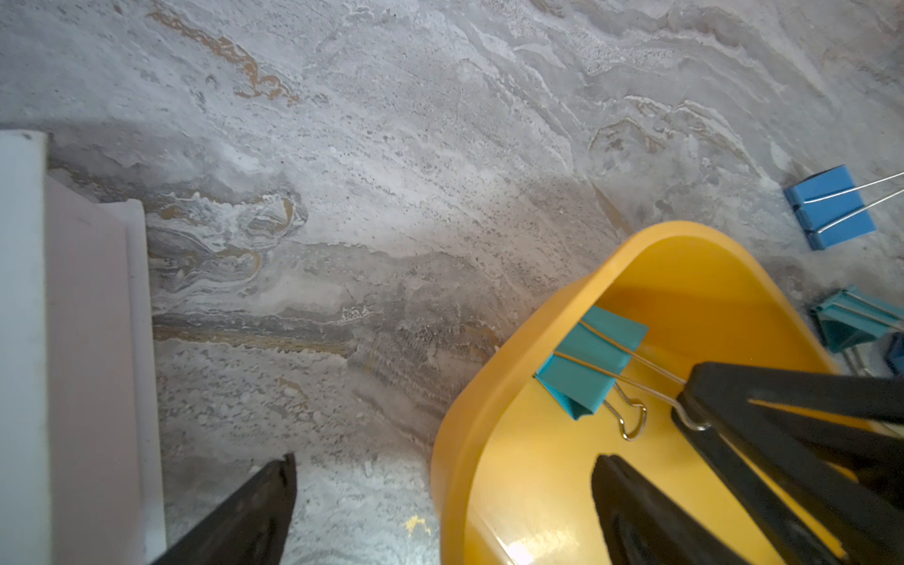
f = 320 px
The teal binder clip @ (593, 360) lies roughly 84mm from the fingertips.
